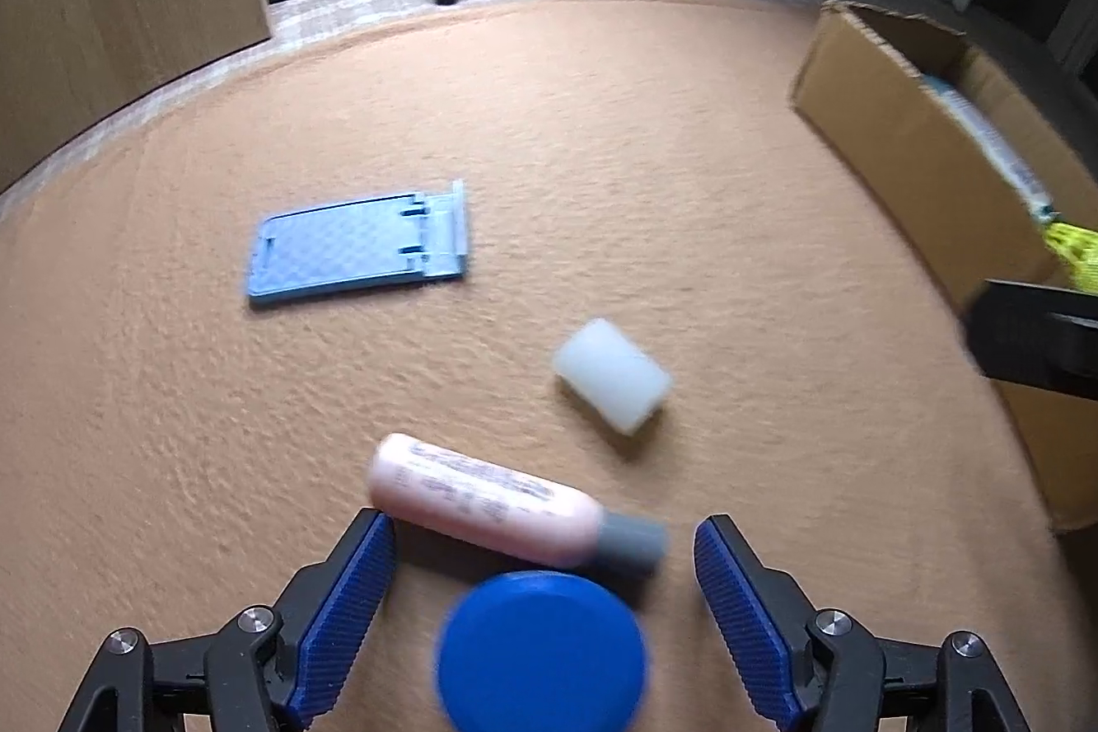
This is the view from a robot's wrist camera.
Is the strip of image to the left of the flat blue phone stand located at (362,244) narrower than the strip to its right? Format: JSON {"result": "yes"}
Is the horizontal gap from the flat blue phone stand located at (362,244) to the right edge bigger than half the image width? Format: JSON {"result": "yes"}
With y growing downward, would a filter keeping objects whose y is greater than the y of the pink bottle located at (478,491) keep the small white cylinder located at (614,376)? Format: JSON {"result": "no"}
